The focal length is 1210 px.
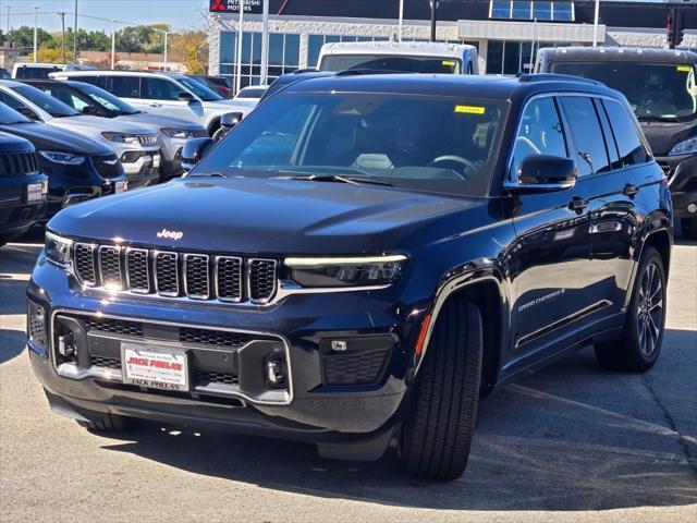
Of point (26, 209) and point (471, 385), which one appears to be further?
point (26, 209)

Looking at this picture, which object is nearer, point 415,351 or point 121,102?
point 415,351

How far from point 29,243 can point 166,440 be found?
25.4 feet

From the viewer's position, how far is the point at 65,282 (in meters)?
5.08

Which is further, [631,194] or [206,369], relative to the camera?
[631,194]

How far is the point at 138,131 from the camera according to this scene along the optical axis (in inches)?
622

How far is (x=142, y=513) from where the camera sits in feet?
15.6

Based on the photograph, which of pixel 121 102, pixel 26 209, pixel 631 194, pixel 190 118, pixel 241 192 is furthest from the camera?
pixel 190 118

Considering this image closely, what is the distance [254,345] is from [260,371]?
0.34 ft

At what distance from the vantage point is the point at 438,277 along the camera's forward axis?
16.0ft

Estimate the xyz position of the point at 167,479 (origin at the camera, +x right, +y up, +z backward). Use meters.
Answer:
(-0.77, -0.93, -5.17)

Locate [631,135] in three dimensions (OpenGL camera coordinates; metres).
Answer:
(1.81, 0.81, -7.75)

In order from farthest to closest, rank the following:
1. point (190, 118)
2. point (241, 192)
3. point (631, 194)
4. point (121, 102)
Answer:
point (190, 118) → point (121, 102) → point (631, 194) → point (241, 192)

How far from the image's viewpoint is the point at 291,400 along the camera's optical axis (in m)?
4.66

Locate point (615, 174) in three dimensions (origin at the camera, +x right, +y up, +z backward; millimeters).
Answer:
(1597, 517, -7223)

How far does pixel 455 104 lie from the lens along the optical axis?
6.25 m

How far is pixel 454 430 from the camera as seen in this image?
5.01 metres

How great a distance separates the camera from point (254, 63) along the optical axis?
60.7 metres

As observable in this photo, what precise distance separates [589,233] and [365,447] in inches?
93.3

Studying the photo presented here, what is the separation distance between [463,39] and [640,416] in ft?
183

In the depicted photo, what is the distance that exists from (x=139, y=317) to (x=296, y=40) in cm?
5702

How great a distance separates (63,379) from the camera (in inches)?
200

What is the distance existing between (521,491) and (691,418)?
5.80 feet
